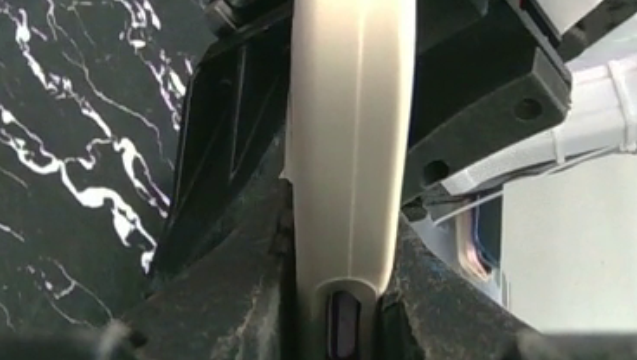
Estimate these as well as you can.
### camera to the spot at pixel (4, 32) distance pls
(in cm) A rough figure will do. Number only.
42

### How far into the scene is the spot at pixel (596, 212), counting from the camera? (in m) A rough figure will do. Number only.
3.01

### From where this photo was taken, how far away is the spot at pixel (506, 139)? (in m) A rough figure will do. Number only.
0.21

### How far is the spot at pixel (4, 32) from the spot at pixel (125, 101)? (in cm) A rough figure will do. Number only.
10

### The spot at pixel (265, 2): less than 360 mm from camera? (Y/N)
Y.

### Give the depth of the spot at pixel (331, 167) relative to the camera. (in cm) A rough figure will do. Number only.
8

